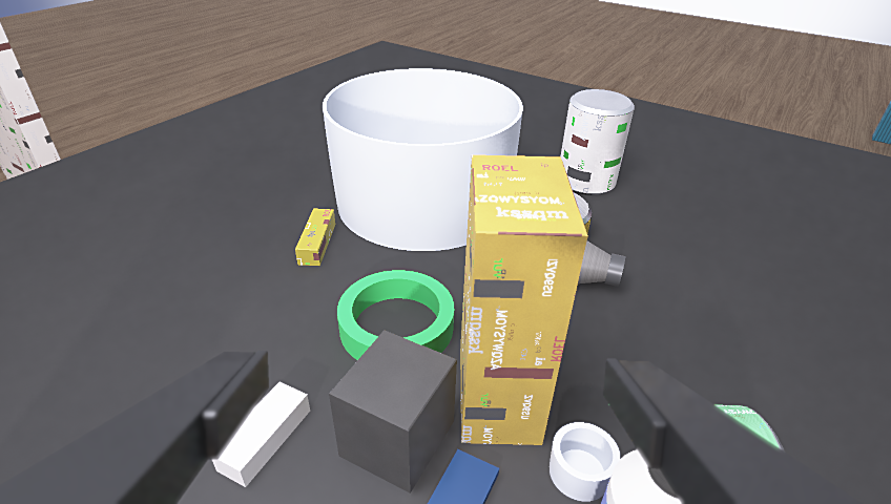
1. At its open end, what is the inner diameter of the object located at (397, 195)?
About 205 millimeters
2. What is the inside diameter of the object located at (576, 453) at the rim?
About 35 millimeters
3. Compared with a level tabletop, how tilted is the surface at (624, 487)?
About 57°
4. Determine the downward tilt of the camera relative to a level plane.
About 37°
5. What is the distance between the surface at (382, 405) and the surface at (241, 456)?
About 107 millimeters
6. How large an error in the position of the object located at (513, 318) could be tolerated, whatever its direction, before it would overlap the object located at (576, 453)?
About 9 millimeters
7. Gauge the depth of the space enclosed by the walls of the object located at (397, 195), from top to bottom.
About 118 millimeters
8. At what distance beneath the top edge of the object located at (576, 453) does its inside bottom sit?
About 24 millimeters
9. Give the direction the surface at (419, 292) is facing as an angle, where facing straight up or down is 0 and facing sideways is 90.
About 90°
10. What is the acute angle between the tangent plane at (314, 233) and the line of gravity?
About 90°
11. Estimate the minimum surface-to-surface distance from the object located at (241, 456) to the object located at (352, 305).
About 59 millimeters
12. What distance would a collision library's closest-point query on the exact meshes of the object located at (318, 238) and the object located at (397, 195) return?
About 9 millimeters
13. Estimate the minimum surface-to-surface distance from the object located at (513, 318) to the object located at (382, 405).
About 5 millimeters
